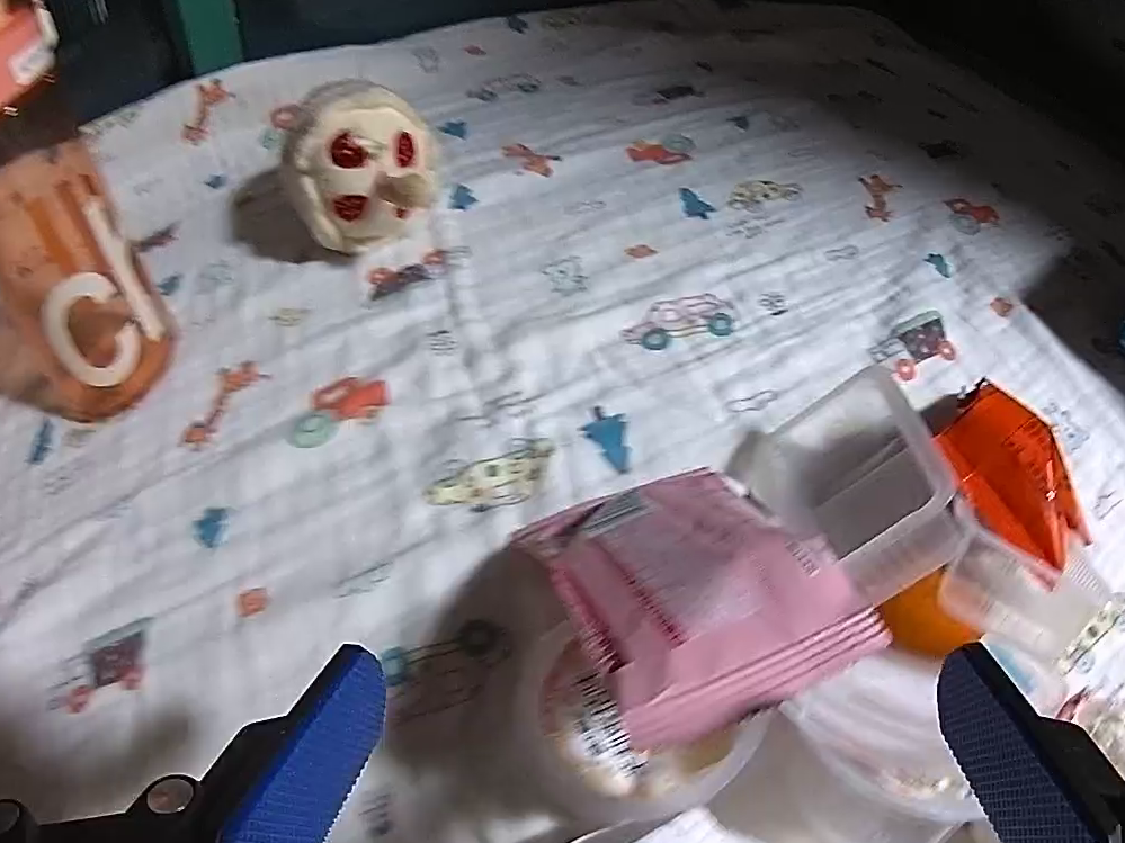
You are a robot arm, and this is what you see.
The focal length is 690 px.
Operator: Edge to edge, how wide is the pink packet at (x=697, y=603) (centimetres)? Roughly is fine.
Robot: 5
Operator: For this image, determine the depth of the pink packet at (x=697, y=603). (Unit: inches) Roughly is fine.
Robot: 6
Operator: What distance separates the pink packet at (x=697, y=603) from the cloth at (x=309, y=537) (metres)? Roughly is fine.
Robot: 0.16
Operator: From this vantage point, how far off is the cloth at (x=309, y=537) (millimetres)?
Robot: 233
